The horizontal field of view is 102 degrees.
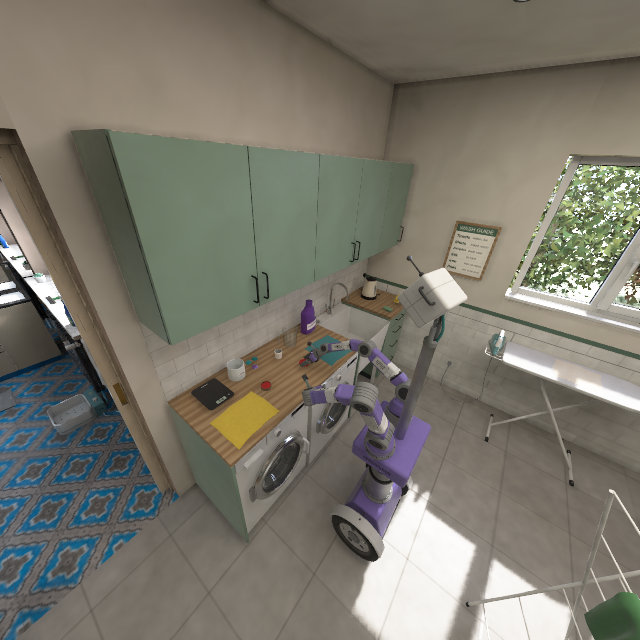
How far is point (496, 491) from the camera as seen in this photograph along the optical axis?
205.6cm

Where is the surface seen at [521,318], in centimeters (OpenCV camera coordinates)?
(181.8, -1.4, 233.9)

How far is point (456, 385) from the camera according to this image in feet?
9.757

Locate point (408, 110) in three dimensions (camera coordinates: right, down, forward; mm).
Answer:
(771, -1825, 2259)

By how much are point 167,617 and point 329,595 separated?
888 mm

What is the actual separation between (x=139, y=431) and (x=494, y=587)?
2363 millimetres

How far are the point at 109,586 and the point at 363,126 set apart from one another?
3.537 metres

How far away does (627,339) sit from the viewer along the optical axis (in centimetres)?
197.4

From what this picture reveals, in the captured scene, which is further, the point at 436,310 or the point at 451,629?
the point at 451,629

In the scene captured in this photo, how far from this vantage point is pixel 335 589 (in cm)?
153.2

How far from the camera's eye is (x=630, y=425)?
2159 mm

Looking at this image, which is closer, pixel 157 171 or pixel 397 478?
pixel 157 171

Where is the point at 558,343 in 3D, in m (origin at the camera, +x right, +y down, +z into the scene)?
(2.063, 0.203, 2.244)

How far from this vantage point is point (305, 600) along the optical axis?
148.7 centimetres

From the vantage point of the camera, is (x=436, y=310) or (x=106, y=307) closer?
(x=436, y=310)

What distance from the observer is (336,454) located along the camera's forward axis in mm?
2249

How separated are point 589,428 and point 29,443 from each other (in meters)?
4.893

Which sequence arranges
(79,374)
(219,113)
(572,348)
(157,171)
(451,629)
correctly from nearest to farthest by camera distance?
(157,171) → (219,113) → (451,629) → (572,348) → (79,374)

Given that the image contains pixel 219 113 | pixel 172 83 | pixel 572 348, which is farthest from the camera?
pixel 572 348

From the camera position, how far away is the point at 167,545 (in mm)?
1665

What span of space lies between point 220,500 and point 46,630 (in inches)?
37.39

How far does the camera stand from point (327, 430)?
207.5cm

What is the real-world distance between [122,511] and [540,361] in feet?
10.909
